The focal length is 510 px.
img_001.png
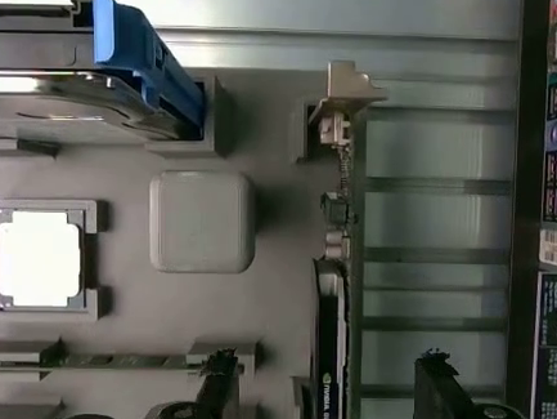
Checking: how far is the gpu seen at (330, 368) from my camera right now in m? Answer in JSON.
{"result_m": 0.206}

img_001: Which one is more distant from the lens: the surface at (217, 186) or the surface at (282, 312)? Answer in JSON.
{"result": "surface at (282, 312)"}

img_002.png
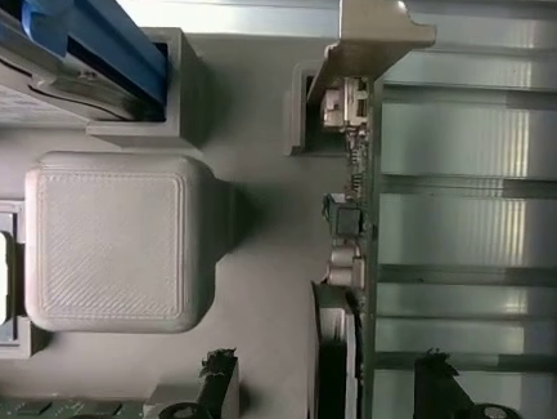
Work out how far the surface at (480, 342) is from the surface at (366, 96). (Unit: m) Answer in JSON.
{"result_m": 0.140}

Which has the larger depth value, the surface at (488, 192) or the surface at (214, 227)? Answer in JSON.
{"result": "surface at (488, 192)"}

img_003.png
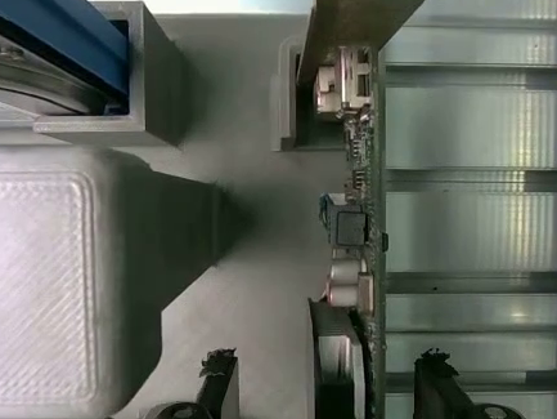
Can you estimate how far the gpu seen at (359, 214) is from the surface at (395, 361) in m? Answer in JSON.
{"result_m": 0.103}

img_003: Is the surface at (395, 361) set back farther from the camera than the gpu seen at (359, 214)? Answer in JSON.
{"result": true}

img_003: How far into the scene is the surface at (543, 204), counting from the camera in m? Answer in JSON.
{"result_m": 0.190}

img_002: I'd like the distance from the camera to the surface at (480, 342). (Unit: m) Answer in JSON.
{"result_m": 0.222}

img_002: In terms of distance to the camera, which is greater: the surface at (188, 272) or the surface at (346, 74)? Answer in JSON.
{"result": "surface at (346, 74)"}

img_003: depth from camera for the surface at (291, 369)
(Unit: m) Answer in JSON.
{"result_m": 0.192}

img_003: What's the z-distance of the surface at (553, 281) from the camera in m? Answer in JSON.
{"result_m": 0.190}

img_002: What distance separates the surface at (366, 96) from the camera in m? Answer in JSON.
{"result_m": 0.137}

